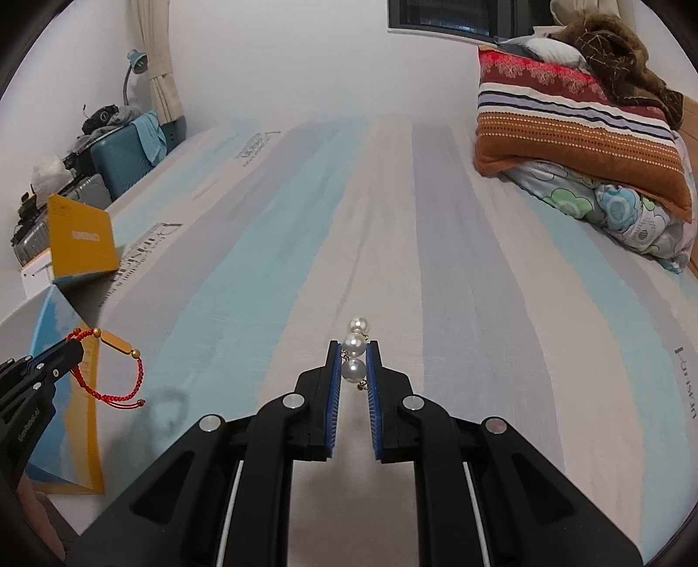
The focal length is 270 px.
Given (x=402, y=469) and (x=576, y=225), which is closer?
(x=402, y=469)

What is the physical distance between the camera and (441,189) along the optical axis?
1.827 feet

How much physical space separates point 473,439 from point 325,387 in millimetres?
49

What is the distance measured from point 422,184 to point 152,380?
0.61 metres

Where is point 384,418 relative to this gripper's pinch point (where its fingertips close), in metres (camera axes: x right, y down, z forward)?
(0.007, 0.002, -0.060)

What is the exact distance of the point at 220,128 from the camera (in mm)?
922

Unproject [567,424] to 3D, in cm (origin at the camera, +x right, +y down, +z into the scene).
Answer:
(21.6, 14.4, 18.3)

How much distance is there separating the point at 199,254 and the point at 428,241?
375 millimetres

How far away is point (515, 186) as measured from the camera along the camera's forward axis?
1.993ft

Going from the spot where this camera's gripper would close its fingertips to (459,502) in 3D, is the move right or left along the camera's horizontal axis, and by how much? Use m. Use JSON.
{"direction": "right", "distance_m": 0.020}

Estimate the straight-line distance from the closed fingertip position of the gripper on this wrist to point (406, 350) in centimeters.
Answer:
14.5

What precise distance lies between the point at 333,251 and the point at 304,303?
0.11 meters

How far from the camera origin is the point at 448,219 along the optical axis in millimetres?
462

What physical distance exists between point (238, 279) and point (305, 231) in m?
0.14

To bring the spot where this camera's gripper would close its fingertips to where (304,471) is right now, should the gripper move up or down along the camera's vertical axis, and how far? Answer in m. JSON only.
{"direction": "down", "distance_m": 0.115}

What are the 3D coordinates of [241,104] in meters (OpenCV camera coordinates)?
(-0.499, -0.779, 0.891)

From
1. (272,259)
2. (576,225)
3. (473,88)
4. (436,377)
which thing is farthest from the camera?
(473,88)

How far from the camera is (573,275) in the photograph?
349 millimetres

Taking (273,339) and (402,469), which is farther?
(273,339)

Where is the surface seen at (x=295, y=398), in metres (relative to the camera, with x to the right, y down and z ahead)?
(-0.018, 0.034, 0.074)

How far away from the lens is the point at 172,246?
16.25 inches

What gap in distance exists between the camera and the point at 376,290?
0.33m

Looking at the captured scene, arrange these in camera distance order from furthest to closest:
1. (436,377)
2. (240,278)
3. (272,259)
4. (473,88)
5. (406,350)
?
(473,88)
(272,259)
(240,278)
(406,350)
(436,377)

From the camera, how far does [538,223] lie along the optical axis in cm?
47.3

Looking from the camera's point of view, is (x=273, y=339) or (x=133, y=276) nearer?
(x=273, y=339)

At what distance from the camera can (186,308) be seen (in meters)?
0.30

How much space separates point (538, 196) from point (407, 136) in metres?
0.46
